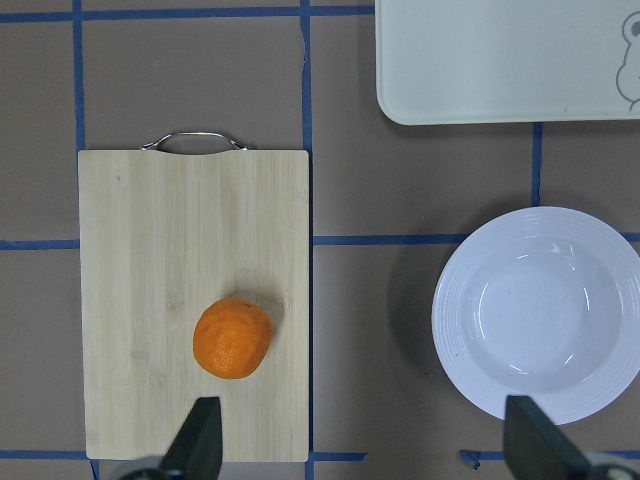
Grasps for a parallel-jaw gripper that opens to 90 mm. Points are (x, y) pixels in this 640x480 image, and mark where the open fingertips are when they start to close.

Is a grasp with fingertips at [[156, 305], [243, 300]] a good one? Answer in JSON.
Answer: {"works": false, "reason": "slips"}

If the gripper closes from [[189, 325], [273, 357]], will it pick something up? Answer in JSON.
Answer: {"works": true}

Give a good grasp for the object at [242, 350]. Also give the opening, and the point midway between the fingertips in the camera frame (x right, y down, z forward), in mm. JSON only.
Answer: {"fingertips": [[196, 309], [269, 363]], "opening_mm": 90, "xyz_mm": [-90, 96, 457]}

